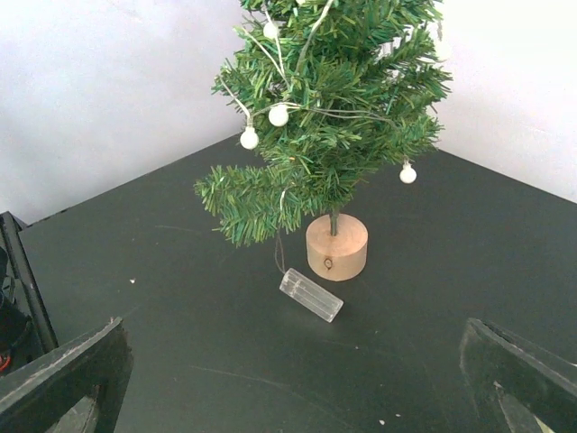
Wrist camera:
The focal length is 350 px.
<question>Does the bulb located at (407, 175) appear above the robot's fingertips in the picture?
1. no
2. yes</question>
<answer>2. yes</answer>
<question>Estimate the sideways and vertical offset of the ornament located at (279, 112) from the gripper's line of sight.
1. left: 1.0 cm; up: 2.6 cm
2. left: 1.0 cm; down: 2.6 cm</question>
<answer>1. left: 1.0 cm; up: 2.6 cm</answer>
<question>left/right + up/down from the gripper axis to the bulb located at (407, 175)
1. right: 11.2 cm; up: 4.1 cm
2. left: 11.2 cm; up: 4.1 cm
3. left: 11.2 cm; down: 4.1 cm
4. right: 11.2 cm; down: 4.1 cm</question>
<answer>4. right: 11.2 cm; down: 4.1 cm</answer>
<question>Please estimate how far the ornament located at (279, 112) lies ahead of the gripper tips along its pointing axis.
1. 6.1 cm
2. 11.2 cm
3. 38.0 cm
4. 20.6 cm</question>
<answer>4. 20.6 cm</answer>
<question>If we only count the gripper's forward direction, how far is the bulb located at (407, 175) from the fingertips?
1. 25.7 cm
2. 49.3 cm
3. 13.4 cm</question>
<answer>1. 25.7 cm</answer>
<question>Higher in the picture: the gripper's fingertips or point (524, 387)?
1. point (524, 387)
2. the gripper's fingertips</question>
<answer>2. the gripper's fingertips</answer>
